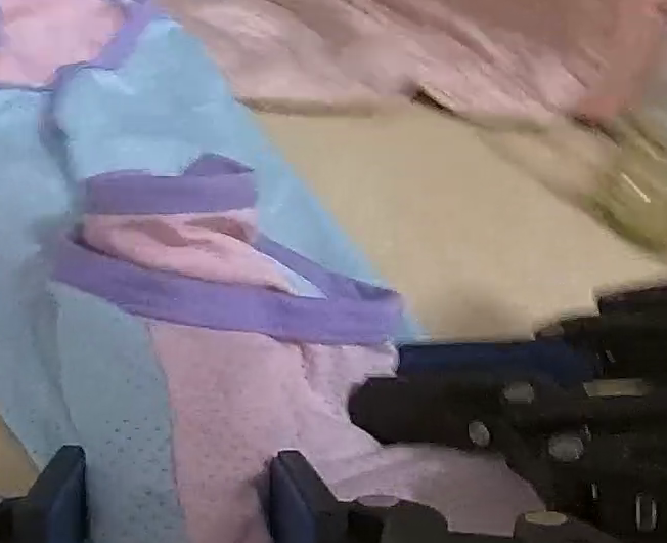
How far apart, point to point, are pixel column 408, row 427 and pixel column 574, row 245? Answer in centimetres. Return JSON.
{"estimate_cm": 21.2}
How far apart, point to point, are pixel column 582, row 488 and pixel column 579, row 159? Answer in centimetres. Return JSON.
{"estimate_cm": 36.0}
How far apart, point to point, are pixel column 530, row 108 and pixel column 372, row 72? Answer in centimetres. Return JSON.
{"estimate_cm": 13.1}
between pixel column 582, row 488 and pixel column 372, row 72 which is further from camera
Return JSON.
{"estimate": "pixel column 372, row 72"}
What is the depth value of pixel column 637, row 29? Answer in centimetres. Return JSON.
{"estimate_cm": 48.8}
